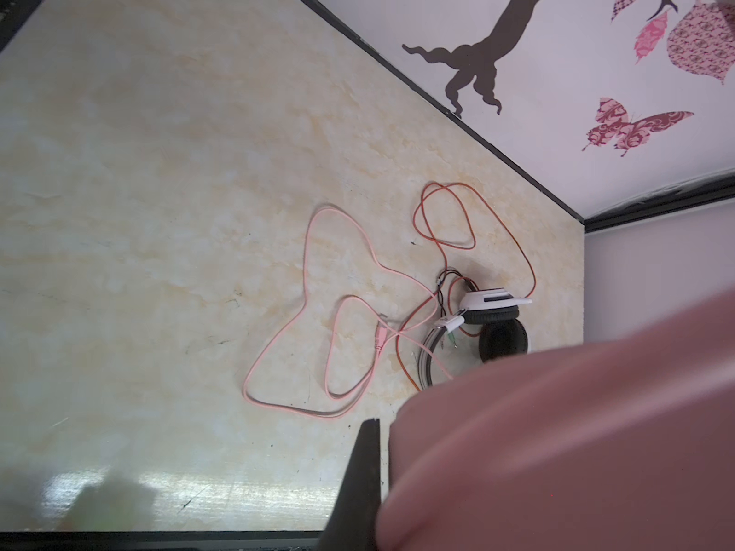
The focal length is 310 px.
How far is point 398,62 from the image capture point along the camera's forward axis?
0.602m

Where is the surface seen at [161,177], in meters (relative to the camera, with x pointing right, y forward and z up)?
(-0.246, 0.383, 0.111)

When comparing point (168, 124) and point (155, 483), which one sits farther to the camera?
point (168, 124)

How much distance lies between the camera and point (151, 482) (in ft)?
1.140

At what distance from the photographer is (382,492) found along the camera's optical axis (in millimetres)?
68

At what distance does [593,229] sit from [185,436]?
1074 mm

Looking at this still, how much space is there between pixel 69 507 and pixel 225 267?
9.88 inches

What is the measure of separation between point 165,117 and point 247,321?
0.259 metres

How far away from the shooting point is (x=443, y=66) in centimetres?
59.2

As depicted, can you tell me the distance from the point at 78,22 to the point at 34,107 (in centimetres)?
11.1

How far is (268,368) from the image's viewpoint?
414mm

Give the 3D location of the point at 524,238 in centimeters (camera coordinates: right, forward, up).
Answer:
(37.8, 71.3, 8.4)

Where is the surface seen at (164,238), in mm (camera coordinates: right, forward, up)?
(-237, 377, 42)

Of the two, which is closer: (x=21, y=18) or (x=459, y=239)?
(x=21, y=18)

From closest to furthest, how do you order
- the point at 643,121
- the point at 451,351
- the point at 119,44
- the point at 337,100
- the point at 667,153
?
1. the point at 119,44
2. the point at 337,100
3. the point at 451,351
4. the point at 643,121
5. the point at 667,153

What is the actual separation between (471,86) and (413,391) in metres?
0.575

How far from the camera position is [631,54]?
49.2 centimetres

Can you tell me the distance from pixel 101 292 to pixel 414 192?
462 mm

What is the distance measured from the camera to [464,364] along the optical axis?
571 millimetres

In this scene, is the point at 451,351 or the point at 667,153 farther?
the point at 667,153

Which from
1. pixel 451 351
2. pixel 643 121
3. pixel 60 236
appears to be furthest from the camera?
pixel 643 121

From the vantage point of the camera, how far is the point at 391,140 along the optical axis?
22.02 inches

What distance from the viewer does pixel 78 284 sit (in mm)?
338
